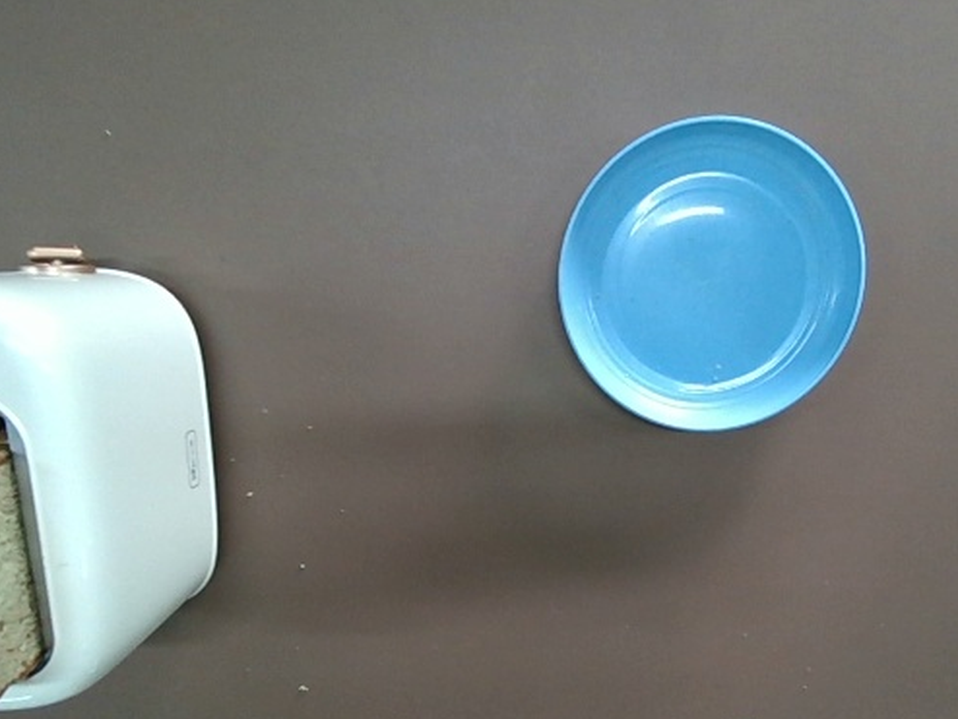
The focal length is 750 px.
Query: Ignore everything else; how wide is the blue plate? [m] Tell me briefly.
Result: The blue plate: about 0.196 m.
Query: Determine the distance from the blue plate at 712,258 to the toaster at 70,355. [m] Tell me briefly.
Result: Looks like 0.375 m.
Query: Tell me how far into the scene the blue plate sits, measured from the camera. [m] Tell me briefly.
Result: Estimated at 0.496 m.
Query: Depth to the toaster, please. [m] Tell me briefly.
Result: Close to 0.364 m.
